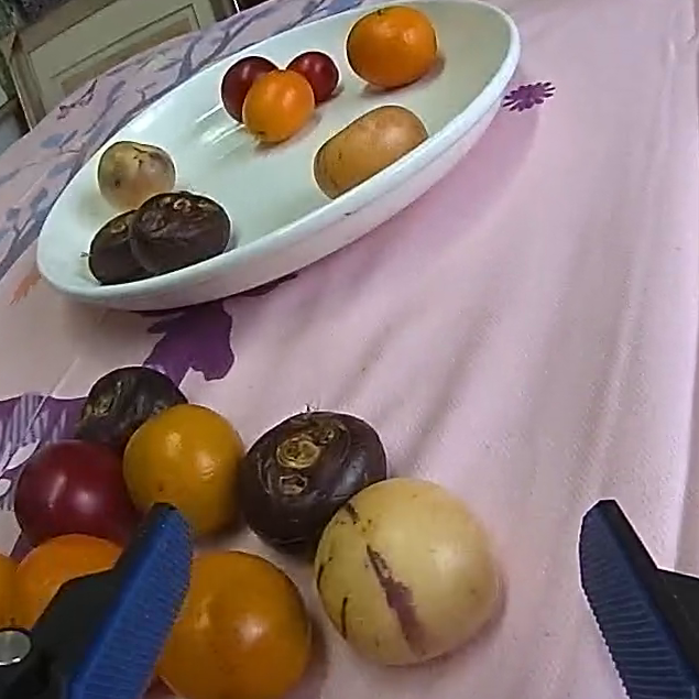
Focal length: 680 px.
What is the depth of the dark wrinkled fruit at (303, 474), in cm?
17.7
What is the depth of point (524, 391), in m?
0.18
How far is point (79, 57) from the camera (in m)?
1.30
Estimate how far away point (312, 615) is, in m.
0.16
